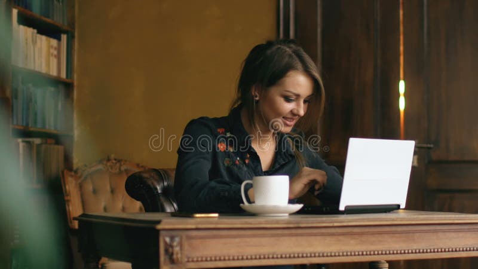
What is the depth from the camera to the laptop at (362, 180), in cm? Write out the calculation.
Opposite edges: (303, 207), (405, 206)
Real span across the view ≈ 24.8 cm
Span in the image = √((405 - 303)² + (207 - 206)²) = 102 px
Focal length ≈ 1510 px
Distance from the camera = focal length · real span / span in the image = 1510 · 24.8 / 102 = 367.1 cm
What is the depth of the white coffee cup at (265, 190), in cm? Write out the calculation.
Opposite edges: (240, 190), (289, 190)
Real span across the view ≈ 11.4 cm
Span in the image = 289 - 240 = 49 px
Distance from the camera = focal length · real span / span in the image = 1510 · 11.4 / 49 = 351.3 cm
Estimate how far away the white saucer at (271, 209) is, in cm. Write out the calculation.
Opposite edges: (241, 207), (302, 207)
Real span across the view ≈ 14.4 cm
Span in the image = 302 - 241 = 61 px
Distance from the camera = focal length · real span / span in the image = 1510 · 14.4 / 61 = 356.5 cm
